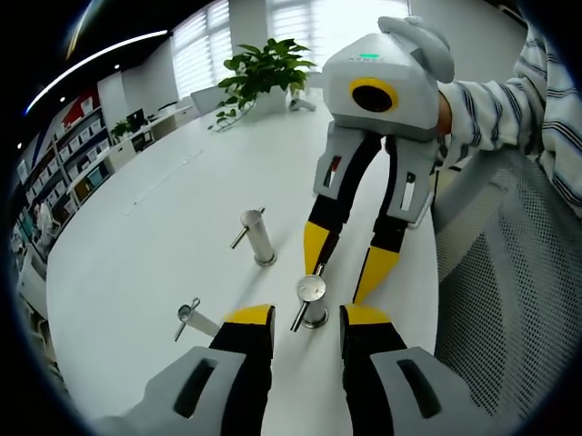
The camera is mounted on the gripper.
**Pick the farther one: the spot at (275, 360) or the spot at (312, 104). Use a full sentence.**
Checking the spot at (275, 360) against the spot at (312, 104), the farther from the camera turns out to be the spot at (312, 104).

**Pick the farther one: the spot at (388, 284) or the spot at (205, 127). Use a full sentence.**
Checking the spot at (388, 284) against the spot at (205, 127), the farther from the camera turns out to be the spot at (205, 127).

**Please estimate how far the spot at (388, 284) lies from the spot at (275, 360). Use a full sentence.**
The real-world distance between the spot at (388, 284) and the spot at (275, 360) is approximately 134 millimeters.

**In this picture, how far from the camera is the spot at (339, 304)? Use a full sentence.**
The distance between the camera and the spot at (339, 304) comes out to 171 millimeters.

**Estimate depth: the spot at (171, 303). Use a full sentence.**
The distance from the camera to the spot at (171, 303) is 170 millimeters.

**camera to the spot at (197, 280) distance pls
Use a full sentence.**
The estimated depth of the spot at (197, 280) from the camera is 194 millimeters.

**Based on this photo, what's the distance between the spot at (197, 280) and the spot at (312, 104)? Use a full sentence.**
A string stretched from the spot at (197, 280) to the spot at (312, 104) would measure 788 millimeters.

